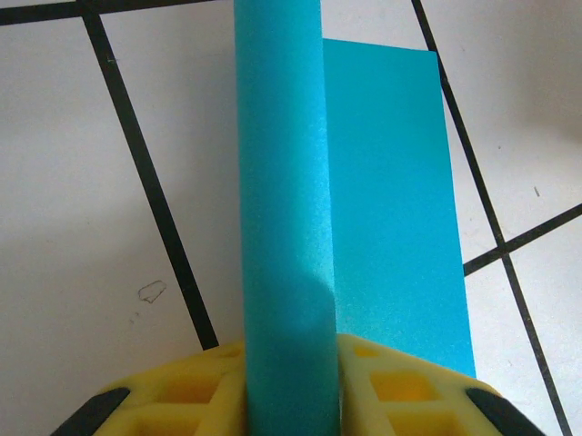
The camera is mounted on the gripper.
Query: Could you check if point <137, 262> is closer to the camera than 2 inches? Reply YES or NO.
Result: NO
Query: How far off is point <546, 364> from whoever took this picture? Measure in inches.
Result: 4.9
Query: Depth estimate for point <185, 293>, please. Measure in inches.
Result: 3.5
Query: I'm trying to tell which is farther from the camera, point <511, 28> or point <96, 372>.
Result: point <511, 28>
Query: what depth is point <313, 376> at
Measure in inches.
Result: 2.5
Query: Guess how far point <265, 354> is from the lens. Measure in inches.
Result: 2.5
